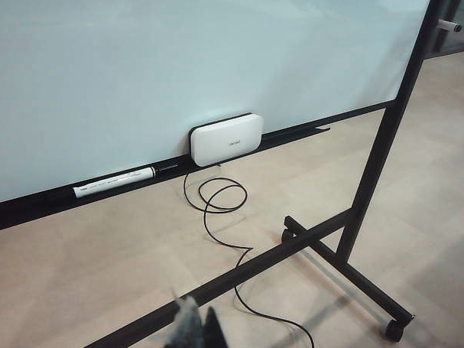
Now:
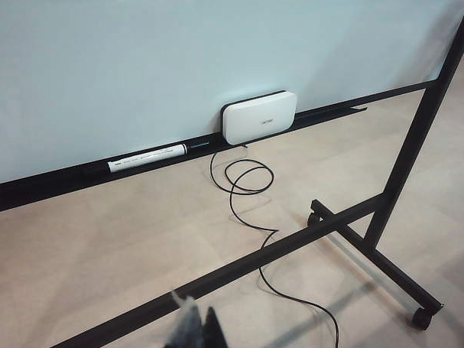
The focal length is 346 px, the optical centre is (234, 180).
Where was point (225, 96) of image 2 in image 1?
[192, 119]
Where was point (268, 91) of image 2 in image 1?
[234, 114]
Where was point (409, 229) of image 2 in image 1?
[379, 242]
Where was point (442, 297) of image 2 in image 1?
[413, 308]
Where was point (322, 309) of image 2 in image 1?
[298, 326]
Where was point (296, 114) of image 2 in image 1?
[263, 135]
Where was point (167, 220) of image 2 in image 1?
[140, 242]
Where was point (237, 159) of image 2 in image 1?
[210, 178]
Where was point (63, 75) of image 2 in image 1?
[26, 102]
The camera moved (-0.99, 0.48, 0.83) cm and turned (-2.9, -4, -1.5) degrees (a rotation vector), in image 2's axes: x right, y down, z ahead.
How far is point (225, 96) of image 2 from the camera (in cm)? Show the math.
Match in image 1: (192, 119)
Lens distortion: small
Corrected for the turn = (192, 119) rotated by (2.9, 4, 1.5) degrees = (218, 100)
Shift in x = 218 - 225 = -7 px, too small to triangulate
Estimated depth ≈ 50.1 cm
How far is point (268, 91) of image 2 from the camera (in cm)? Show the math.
Match in image 1: (234, 114)
Lens distortion: small
Corrected for the turn = (234, 114) rotated by (2.9, 4, 1.5) degrees = (260, 96)
Shift in x = 260 - 268 = -8 px, too small to triangulate
Estimated depth ≈ 54.0 cm
